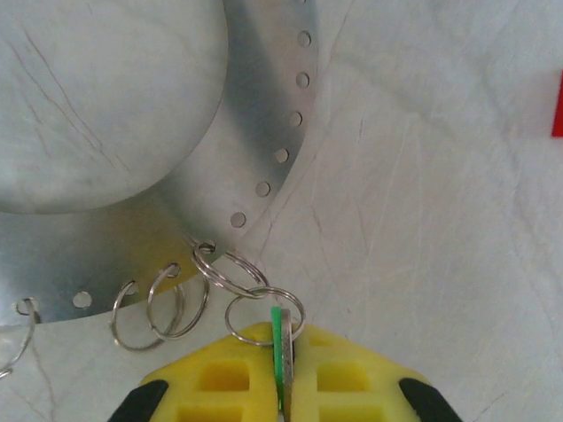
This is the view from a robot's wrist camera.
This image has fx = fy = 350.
**Question:** What's the range from the camera to point (407,357)? Measure in meters. A rough figure will do.
**Answer:** roughly 0.15 metres

**Question:** How much extra distance from the camera does point (428,244) have compared with point (105,219)? Measure in meters. A rough figure will do.
**Answer:** roughly 0.06 metres

**Question:** For point (96,387) and point (265,365), whose distance to the camera is larger?
**Answer:** point (96,387)

**Question:** between the green-headed key seen at (279,336) and point (226,101) which is further from camera
**Answer:** point (226,101)

**Question:** Please report the distance between the lens and point (66,23). Measure in meters. A rough figure will do.
**Answer:** roughly 0.08 metres

